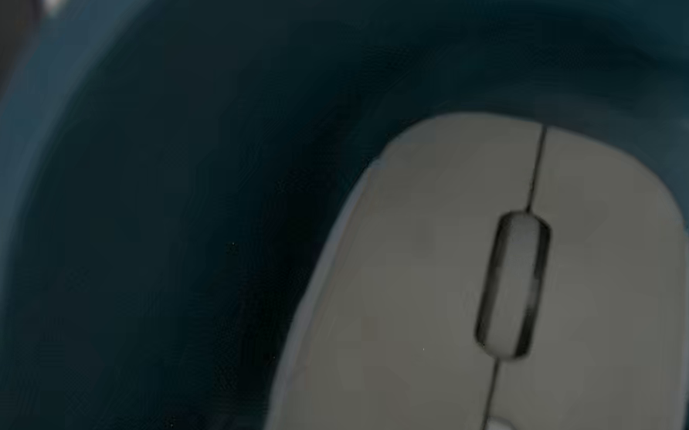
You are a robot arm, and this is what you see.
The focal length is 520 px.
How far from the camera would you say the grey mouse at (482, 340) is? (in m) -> Approximately 0.073 m.
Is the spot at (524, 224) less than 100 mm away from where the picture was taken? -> Yes.
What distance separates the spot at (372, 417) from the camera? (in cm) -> Approximately 7.6 cm.
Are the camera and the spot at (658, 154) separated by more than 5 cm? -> Yes.
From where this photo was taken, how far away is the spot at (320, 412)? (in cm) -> Approximately 7.8 cm.
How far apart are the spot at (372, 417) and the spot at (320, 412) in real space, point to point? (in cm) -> Approximately 0.7 cm.
